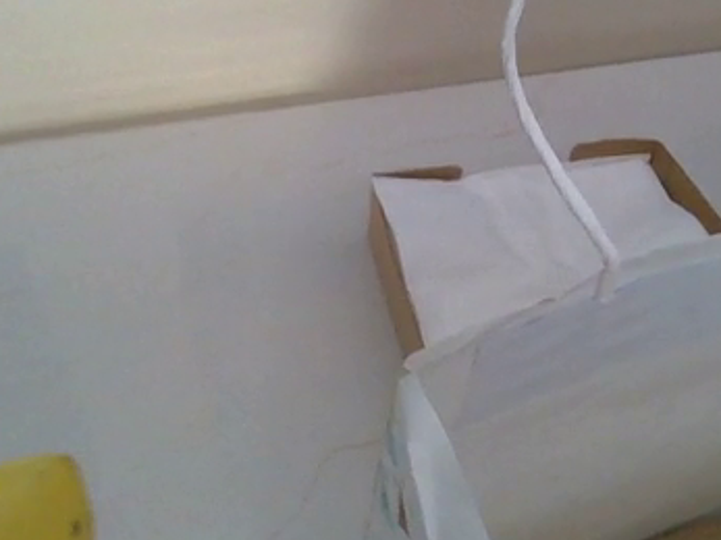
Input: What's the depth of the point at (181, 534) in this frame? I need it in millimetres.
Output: around 424 millimetres
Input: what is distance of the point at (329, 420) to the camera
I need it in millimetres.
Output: around 467 millimetres
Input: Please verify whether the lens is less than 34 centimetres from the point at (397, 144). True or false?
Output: false
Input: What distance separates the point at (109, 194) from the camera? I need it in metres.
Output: around 0.570 metres
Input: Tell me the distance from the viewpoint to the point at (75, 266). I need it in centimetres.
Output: around 52.8 centimetres
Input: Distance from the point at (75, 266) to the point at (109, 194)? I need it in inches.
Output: around 2.6 inches
